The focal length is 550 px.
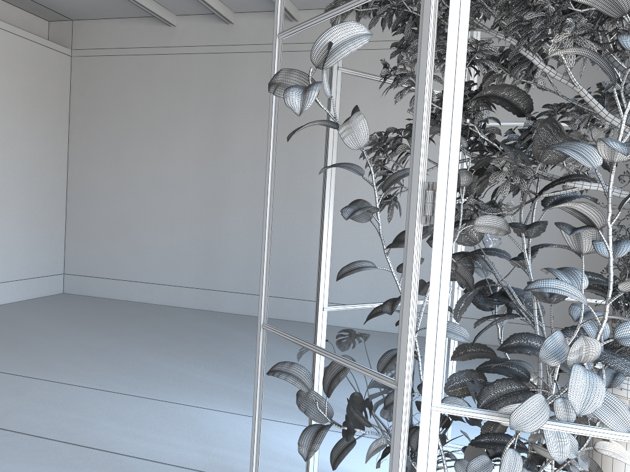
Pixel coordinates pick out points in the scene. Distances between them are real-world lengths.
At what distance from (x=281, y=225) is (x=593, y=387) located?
263 inches

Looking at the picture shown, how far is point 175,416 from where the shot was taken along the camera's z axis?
4.08 m

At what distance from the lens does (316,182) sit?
7542 millimetres

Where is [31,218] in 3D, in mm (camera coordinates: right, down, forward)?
(-4186, -259, 8060)

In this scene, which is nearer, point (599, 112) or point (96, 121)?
point (599, 112)

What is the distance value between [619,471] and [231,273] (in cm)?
641

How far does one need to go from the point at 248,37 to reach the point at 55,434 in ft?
19.3

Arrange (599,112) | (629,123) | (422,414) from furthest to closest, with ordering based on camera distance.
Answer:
1. (599,112)
2. (422,414)
3. (629,123)

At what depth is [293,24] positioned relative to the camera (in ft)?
24.8

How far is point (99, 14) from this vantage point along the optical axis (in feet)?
26.9

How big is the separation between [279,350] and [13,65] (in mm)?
5442

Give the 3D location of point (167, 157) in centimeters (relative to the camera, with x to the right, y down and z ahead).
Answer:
(-221, -119, 818)

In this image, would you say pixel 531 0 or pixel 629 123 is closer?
pixel 629 123

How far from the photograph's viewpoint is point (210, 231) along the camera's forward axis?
26.3 ft

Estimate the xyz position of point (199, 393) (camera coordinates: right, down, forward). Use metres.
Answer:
(-0.98, 1.33, 4.62)

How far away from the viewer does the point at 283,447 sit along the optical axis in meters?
3.68

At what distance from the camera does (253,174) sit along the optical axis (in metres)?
7.80

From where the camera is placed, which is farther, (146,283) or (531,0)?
(146,283)

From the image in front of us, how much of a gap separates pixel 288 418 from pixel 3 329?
4.04 metres

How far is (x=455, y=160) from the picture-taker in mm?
1369

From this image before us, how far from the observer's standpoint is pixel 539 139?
209 cm

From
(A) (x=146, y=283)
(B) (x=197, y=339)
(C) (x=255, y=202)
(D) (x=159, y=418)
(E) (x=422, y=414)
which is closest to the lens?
(E) (x=422, y=414)

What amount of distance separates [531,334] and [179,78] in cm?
717
